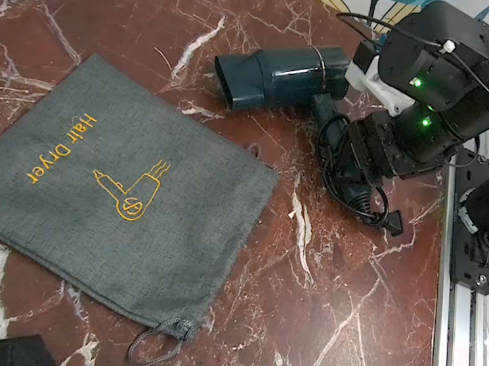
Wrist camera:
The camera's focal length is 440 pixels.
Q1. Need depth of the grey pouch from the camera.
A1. About 17.3in from the camera.

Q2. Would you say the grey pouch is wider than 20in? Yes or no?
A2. no

